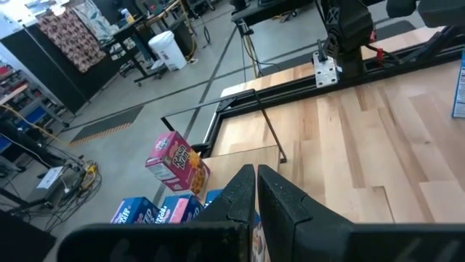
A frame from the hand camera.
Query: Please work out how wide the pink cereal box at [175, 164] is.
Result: Approximately 3.1 in
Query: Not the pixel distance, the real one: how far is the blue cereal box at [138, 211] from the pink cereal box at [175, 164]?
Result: Approximately 4.1 in
